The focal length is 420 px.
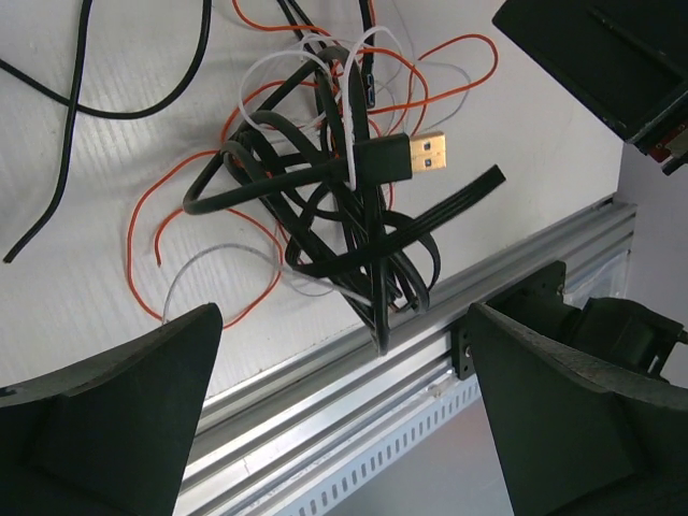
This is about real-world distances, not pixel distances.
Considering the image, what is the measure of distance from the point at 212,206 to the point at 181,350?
0.064m

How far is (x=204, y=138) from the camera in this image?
23.4 centimetres

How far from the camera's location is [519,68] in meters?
0.380

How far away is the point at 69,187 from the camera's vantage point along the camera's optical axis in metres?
0.203

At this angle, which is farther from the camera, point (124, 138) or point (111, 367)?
point (124, 138)

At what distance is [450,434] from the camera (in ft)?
1.543

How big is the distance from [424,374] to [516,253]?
172mm

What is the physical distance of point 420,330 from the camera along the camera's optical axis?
0.394 metres

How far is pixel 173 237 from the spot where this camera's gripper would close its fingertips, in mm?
135

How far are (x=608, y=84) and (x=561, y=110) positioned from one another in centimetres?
32.9

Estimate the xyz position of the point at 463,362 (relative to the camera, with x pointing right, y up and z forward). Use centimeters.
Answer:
(12.1, -10.1, 43.4)

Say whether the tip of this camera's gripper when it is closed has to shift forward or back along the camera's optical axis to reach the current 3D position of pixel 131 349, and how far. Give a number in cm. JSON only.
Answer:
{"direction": "back", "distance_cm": 4.9}

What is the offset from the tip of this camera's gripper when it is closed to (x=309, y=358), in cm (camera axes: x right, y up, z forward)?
(-2.7, -5.6, 17.8)

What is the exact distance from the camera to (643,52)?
5.64 inches

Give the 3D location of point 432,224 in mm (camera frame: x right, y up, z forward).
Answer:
(29, 14, 140)

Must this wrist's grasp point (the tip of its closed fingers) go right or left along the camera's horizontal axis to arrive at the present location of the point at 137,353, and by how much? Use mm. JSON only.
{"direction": "left", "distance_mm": 47}

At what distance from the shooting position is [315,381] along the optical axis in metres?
0.332

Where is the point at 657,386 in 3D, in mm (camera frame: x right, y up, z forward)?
(58, -23, 77)

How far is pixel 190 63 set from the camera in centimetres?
22.0

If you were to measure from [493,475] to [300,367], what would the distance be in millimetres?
399

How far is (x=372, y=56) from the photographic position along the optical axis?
0.905 feet

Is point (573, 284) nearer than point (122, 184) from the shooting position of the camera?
No

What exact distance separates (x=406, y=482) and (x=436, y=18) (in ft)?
1.420

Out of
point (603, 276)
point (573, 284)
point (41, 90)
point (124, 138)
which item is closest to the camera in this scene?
point (41, 90)

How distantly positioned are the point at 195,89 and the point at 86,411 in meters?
0.196

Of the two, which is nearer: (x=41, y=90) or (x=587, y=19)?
(x=587, y=19)

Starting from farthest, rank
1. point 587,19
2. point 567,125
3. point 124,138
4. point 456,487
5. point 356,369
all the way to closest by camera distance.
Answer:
point 456,487 → point 567,125 → point 356,369 → point 124,138 → point 587,19
